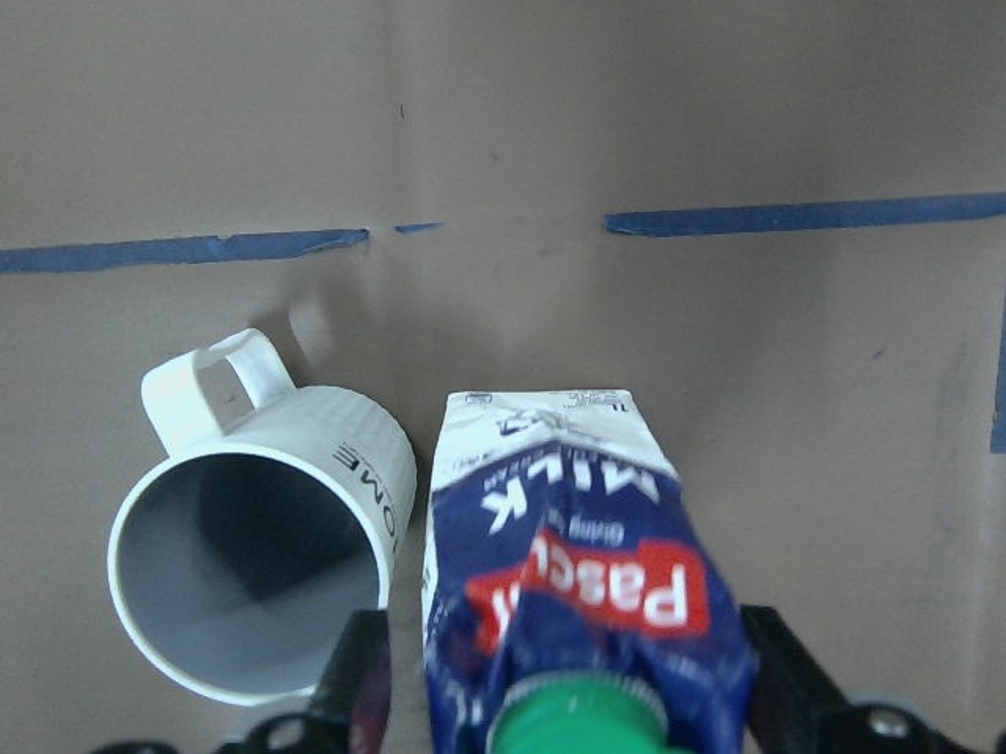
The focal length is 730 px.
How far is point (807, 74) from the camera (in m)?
0.275
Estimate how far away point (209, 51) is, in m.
0.271
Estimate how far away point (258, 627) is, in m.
0.252
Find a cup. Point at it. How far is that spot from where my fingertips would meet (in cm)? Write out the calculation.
Where the fingertips would meet: pixel (559, 640), depth ≈ 16.0 cm
Cup: pixel (257, 538), depth ≈ 28.7 cm
Ahead = object depth - fingertip depth = 28.7 - 16.0 = 12.7 cm
Right of the fingertips ≈ -11.0 cm
Down from the fingertips ≈ 0.6 cm
Total distance = √(ahead² + right² + down²) = √(12.7² + (-11.0)² + 0.6²) = 16.8 cm
